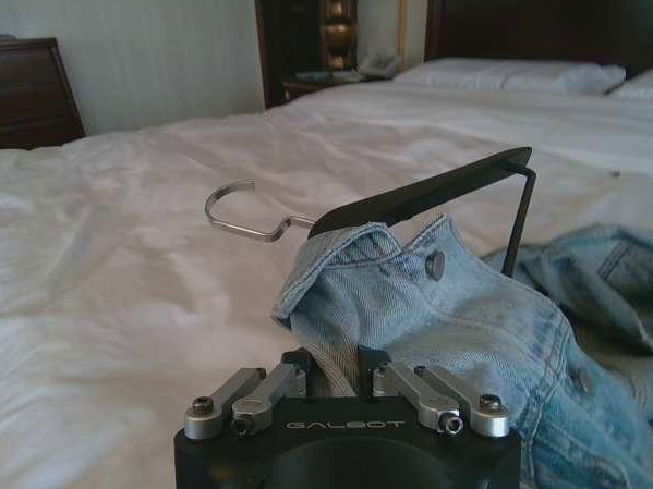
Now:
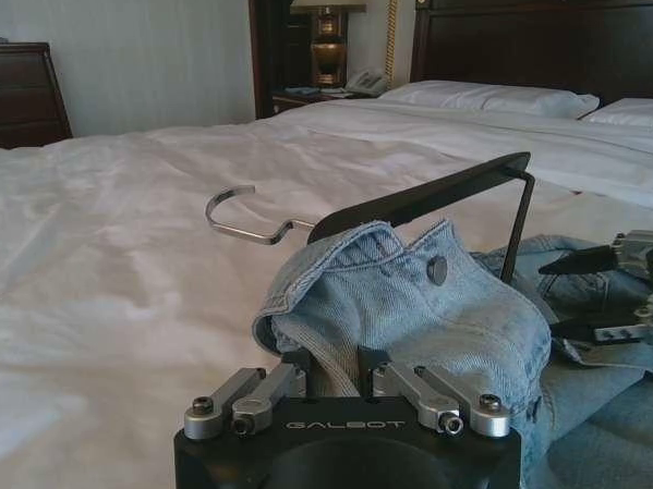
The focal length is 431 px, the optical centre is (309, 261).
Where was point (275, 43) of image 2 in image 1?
[282, 26]
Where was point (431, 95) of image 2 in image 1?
[448, 75]
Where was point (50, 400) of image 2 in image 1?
[116, 412]
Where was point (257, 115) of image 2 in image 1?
[267, 104]
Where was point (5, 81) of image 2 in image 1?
[17, 79]
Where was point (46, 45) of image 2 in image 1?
[53, 40]
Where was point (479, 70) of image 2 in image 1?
[496, 46]
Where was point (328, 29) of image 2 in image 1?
[337, 11]
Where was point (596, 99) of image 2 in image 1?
[622, 72]
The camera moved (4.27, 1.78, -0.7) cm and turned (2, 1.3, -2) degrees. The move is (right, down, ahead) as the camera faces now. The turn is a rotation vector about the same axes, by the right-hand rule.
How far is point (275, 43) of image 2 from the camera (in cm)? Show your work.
In image 1: (282, 26)
Lens distortion: small
Without the rotation = (282, 26) rotated by (-2, -1.3, 2) degrees = (281, 44)
Parallax in x = 281 − 275 = 6 px, too small to triangulate
Depth ≈ 348.6 cm
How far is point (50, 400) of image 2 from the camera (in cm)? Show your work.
In image 1: (116, 412)
Lens distortion: small
Without the rotation = (116, 412) rotated by (-2, -1.3, 2) degrees = (96, 424)
Parallax in x = 96 − 50 = 46 px
Pixels from centre = 96 − 309 = -213 px
Depth = (focal length × move right − pixels from centre × move ahead) / parallax = (431 × 4.27 − (-213) × (-0.7)) / 46 = (1840.37 − 149.1) / 46 = 1691.27 / 46 = 36.8 cm
